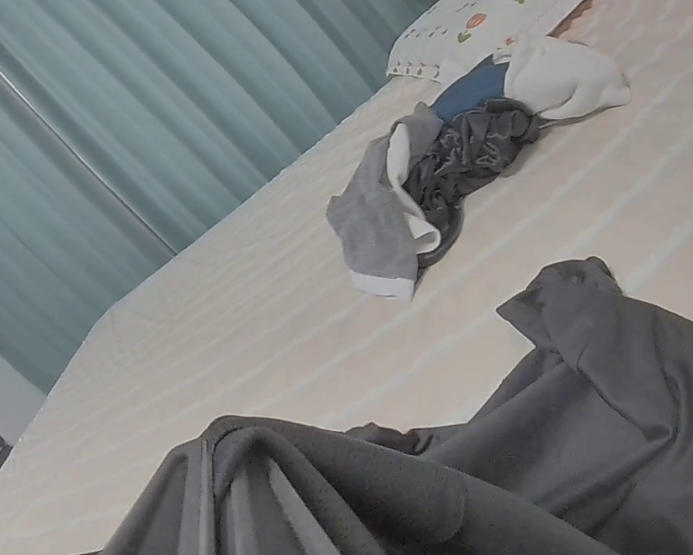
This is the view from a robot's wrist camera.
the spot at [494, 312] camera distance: 40 cm.
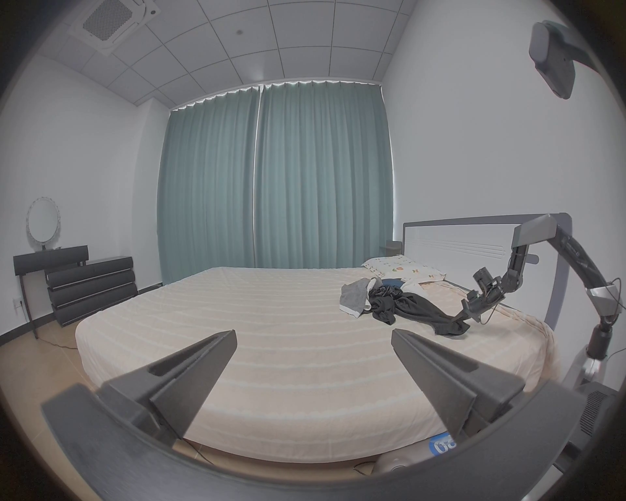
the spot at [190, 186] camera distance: 193 cm.
